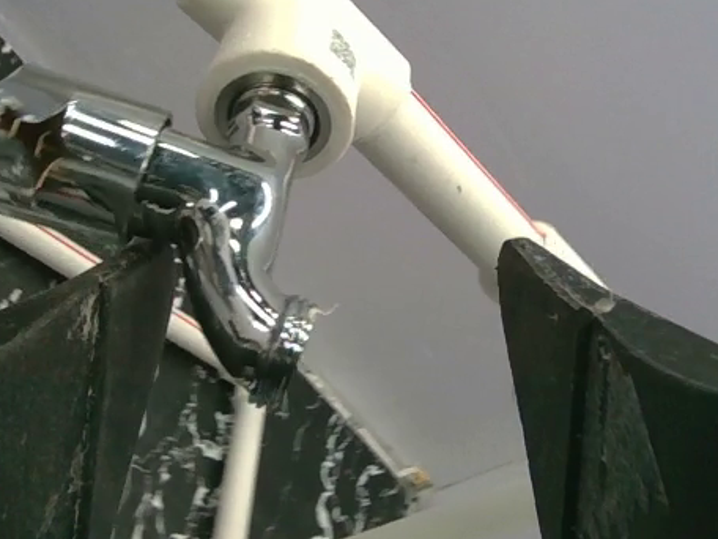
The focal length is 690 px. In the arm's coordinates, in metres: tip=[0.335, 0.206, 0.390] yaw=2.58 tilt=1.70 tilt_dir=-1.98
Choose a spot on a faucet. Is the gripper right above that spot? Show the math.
Faucet: at (76, 161)
Where the gripper would land: left of the picture
Gap right in the picture ≈ -0.054 m (measured in the arm's xy plane; from this camera angle, the point appears right of the landing spot)
Gap up in the picture ≈ -0.012 m
Picture right, in the arm's axes = (cos(yaw), sin(yaw)) = (cos(2.58), sin(2.58)) = (-0.846, 0.533)
Picture up, in the arm's axes = (-sin(yaw), cos(yaw)) = (-0.533, -0.846)
Move = gap right * picture right + gap up * picture up = -0.054 * (-0.846, 0.533) + (-0.012) * (-0.533, -0.846) = (0.052, -0.019) m
Goal = tip + move = (0.335, 0.206) + (0.052, -0.019) = (0.387, 0.187) m
Length of the move = sqrt(0.052^2 + (-0.019)^2) = 0.055 m
Lined up (within 0.02 m)? 0.055 >= 0.02, so no
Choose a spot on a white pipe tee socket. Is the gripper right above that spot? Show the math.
White pipe tee socket: at (266, 3)
Where the gripper would land: left of the picture
Gap right in the picture ≈ -0.037 m (measured in the arm's xy plane; from this camera angle, the point appears right of the landing spot)
Gap up in the picture ≈ 0.048 m
Picture right, in the arm's axes = (cos(yaw), sin(yaw)) = (cos(2.58), sin(2.58)) = (-0.846, 0.533)
Picture up, in the arm's axes = (-sin(yaw), cos(yaw)) = (-0.533, -0.846)
Move = gap right * picture right + gap up * picture up = -0.037 * (-0.846, 0.533) + 0.048 * (-0.533, -0.846) = (0.006, -0.060) m
Goal = tip + move = (0.335, 0.206) + (0.006, -0.060) = (0.341, 0.146) m
Length of the move = sqrt(0.006^2 + (-0.060)^2) = 0.060 m
Lined up (within 0.02 m)? 0.060 >= 0.02, so no
